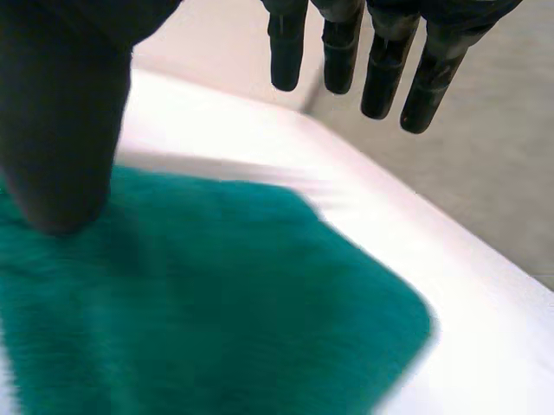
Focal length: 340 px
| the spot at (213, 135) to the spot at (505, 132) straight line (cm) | 48.2 |
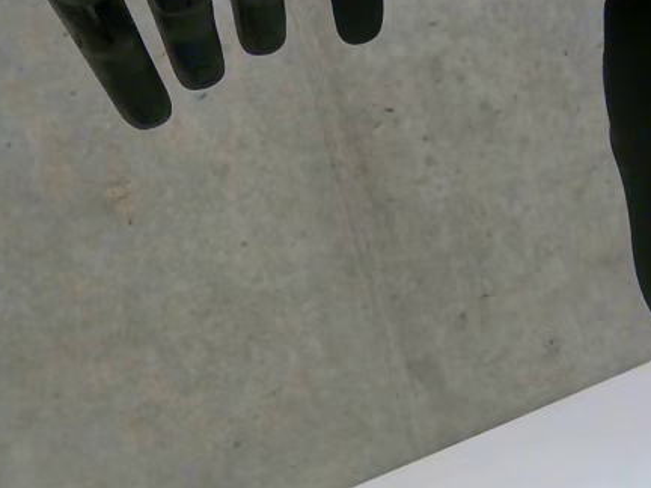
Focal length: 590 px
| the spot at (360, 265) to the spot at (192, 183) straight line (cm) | 21.5 |
